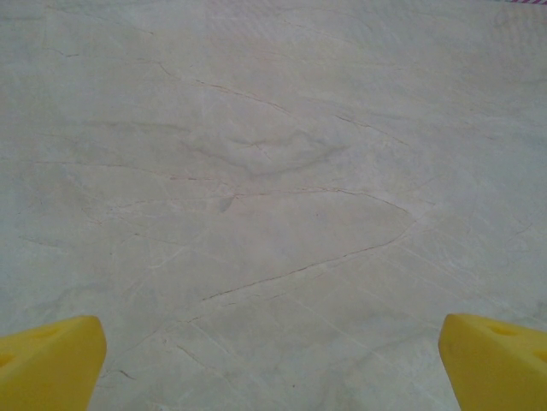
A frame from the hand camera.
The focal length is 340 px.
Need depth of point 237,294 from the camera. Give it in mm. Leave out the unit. 150
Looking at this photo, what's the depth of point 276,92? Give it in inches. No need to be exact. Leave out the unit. 9
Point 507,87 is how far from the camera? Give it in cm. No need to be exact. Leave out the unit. 26
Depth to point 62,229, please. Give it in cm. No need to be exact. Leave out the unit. 16
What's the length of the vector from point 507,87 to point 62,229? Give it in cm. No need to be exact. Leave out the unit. 32
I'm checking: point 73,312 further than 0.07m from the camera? Yes
